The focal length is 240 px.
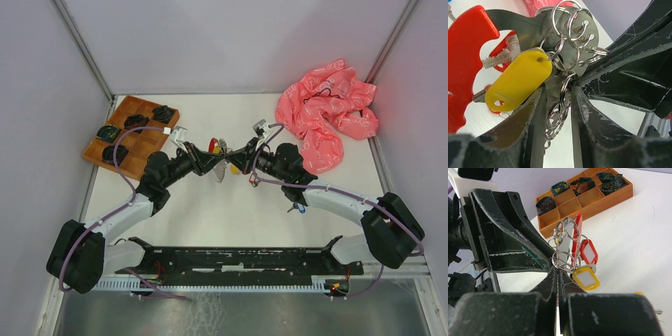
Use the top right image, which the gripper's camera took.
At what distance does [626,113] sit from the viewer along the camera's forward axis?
23.63 inches

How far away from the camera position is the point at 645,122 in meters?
0.640

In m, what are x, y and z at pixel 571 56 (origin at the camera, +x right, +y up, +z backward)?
(0.007, 0.017, -0.141)

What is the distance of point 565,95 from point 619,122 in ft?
1.463

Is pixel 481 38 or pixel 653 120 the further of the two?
pixel 653 120

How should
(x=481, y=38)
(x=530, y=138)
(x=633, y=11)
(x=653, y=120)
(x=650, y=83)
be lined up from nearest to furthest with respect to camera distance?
(x=530, y=138)
(x=481, y=38)
(x=650, y=83)
(x=653, y=120)
(x=633, y=11)

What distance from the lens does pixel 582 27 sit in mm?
132

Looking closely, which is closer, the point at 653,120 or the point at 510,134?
the point at 510,134

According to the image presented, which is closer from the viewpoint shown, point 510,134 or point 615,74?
point 510,134

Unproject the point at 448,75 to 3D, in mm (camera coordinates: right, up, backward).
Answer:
(-61, 5, -131)

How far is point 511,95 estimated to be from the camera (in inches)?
5.39

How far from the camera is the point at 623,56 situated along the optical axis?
0.155 metres

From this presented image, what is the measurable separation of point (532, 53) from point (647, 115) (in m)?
0.606

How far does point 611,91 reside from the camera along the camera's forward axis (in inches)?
6.74

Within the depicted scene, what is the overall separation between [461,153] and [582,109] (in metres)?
0.075

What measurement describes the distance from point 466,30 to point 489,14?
0.015 meters

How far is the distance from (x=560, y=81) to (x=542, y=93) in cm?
2.0

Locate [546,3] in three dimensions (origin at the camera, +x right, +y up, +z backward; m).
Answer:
(-0.029, 0.172, -0.492)

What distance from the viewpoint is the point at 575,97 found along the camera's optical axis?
123mm

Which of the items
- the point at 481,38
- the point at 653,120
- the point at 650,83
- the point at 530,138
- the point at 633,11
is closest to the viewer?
the point at 530,138

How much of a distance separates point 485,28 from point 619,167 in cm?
10.0

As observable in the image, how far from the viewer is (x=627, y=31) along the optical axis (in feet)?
0.553

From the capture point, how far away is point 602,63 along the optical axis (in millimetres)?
155
